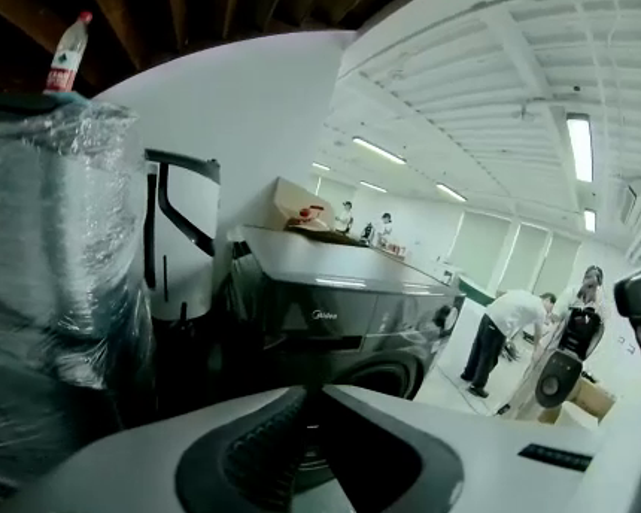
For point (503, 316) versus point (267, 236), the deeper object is point (503, 316).
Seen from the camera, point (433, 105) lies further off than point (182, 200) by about 58.1 inches.
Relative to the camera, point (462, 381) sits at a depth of 77.8 inches.
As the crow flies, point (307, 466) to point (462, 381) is 89.4 inches.
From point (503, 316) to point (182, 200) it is 100.7 inches.
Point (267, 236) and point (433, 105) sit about 116.1 inches from each other.
